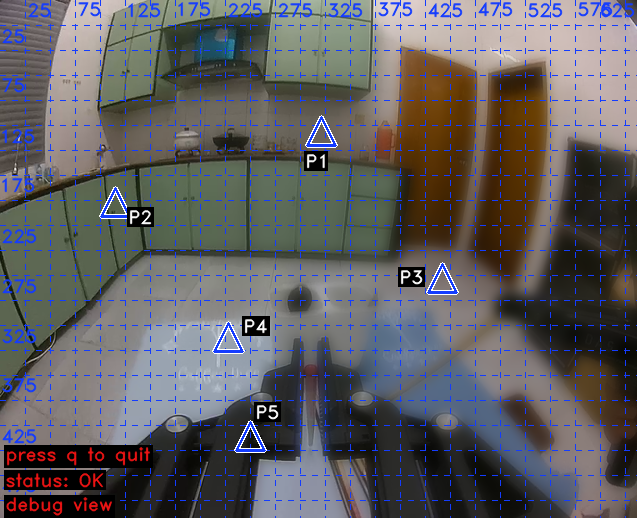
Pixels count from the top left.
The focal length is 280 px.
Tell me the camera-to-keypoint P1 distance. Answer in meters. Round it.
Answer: 2.3 m
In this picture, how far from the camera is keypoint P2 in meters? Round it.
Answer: 1.5 m
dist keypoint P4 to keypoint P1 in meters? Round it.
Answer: 2.2 m
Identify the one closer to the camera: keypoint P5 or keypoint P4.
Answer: keypoint P5
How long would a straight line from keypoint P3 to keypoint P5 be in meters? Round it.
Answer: 2.2 m
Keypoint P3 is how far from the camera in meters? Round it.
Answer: 2.0 m
